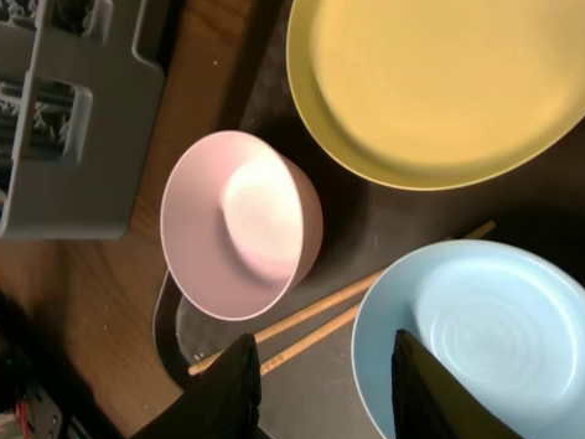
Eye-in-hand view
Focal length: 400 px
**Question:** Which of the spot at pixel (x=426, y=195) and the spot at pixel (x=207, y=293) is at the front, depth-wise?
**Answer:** The spot at pixel (x=426, y=195).

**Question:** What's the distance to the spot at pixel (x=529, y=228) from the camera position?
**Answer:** Its depth is about 204 millimeters.

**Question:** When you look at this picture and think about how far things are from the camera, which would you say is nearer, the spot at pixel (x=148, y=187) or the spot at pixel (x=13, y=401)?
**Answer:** The spot at pixel (x=148, y=187) is closer to the camera.

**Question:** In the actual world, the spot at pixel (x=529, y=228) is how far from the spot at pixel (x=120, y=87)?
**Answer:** approx 312 millimeters

